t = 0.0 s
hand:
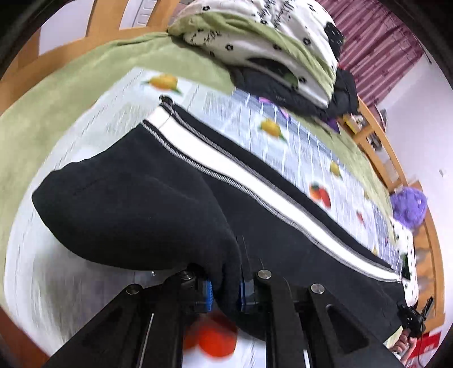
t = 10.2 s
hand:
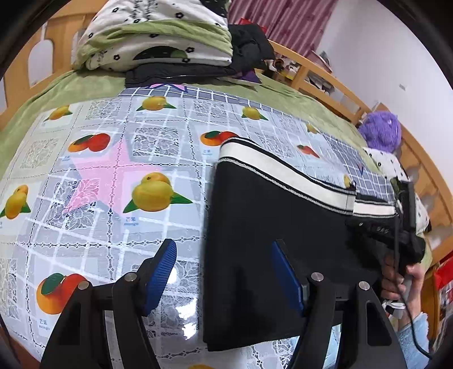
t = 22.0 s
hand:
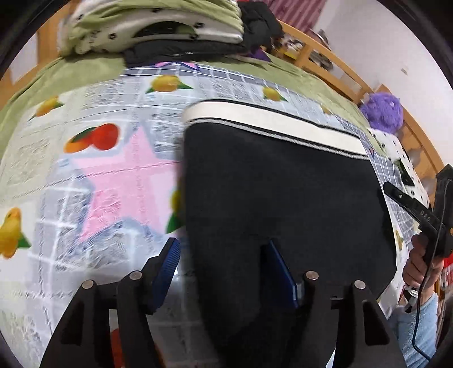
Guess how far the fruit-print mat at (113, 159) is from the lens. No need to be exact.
17 cm
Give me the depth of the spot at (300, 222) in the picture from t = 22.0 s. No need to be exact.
13 cm
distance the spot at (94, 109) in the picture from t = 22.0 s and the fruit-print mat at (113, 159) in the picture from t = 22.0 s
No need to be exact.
12 cm
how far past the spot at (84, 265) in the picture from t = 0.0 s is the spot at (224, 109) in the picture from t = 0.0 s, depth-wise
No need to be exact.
20 cm
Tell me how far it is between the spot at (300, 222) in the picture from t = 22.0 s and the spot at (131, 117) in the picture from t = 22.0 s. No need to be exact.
25 cm
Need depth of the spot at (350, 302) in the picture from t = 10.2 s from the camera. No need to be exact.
6 cm
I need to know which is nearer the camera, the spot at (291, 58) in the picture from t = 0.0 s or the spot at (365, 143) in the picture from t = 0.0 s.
The spot at (291, 58) in the picture from t = 0.0 s
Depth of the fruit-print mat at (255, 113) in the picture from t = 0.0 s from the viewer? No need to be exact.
34 cm
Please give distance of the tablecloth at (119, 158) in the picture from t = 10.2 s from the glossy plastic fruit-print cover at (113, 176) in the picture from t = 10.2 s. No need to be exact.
4 cm
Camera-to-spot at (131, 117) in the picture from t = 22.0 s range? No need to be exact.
20 cm
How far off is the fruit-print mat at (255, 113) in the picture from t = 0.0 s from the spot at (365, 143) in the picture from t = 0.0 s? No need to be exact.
106 cm
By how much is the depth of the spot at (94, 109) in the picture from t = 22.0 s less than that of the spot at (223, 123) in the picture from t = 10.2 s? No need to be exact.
16 cm
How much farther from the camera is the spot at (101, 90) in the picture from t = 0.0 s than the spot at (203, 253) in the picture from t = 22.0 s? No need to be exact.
8 cm
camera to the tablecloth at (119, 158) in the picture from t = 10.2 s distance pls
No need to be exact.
22 cm
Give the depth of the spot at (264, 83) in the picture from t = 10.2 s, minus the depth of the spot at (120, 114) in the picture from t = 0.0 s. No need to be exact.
55 cm
